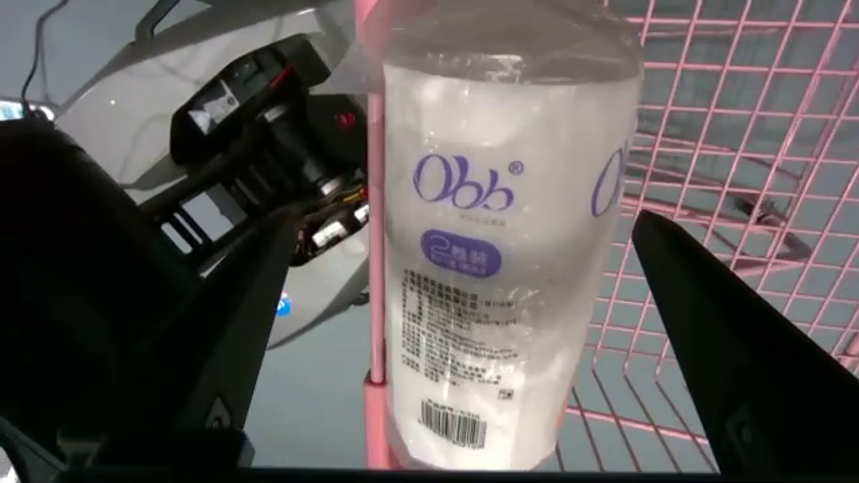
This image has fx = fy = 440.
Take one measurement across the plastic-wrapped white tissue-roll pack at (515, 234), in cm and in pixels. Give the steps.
Real size ≈ 7.1 cm
Endpoints: (387, 234), (612, 234)
Size in pixels = 612 - 387 = 225 px
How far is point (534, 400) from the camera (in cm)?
15.3
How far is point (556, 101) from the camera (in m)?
0.10
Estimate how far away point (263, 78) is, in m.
0.68
